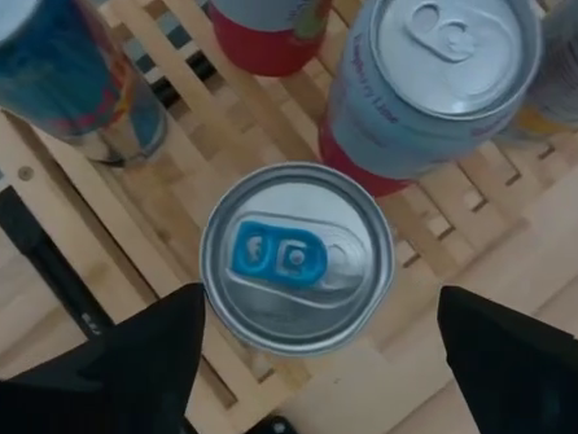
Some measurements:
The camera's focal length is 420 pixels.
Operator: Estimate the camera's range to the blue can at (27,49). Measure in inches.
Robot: 4.8
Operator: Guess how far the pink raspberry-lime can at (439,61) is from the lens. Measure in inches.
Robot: 5.3
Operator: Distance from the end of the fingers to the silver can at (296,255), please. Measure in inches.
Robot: 0.7
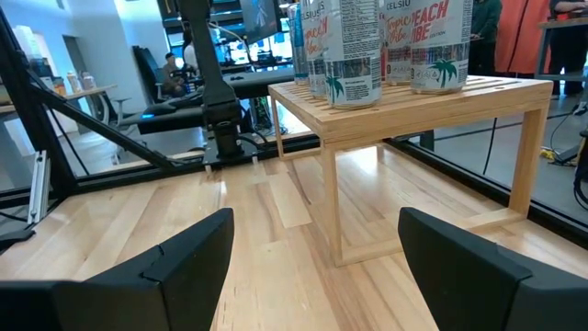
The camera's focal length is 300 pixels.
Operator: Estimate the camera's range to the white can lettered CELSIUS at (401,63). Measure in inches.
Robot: 15.2
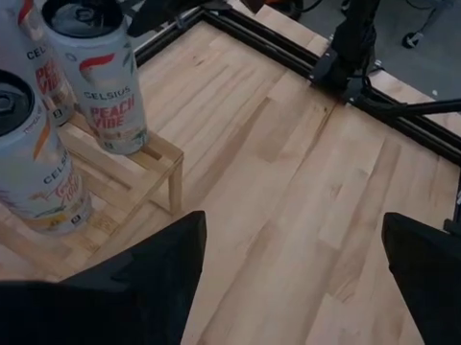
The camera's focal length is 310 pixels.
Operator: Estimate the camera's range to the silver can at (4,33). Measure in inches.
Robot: 9.4
